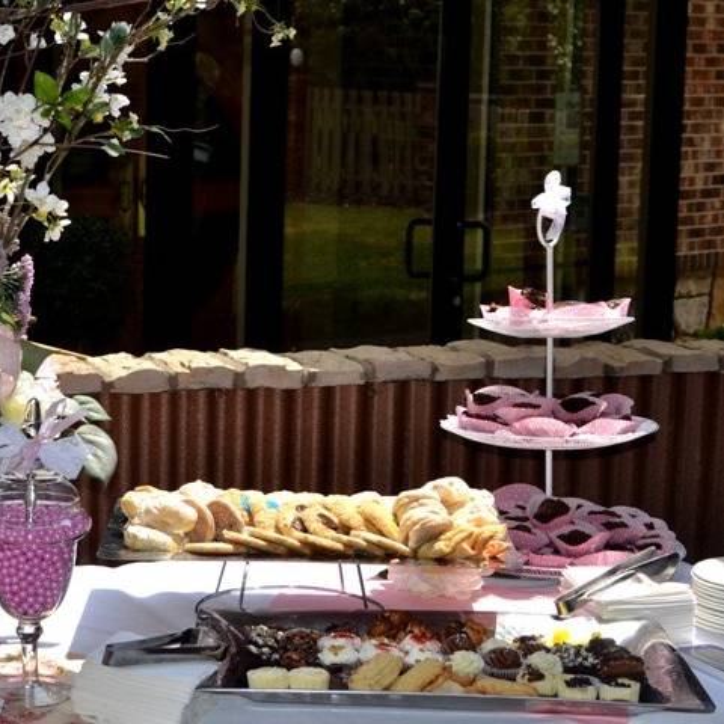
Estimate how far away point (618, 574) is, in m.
2.705
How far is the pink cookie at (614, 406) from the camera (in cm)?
335.2
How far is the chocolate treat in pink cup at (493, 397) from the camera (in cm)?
335.5
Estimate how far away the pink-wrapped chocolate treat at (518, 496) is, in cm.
320.3
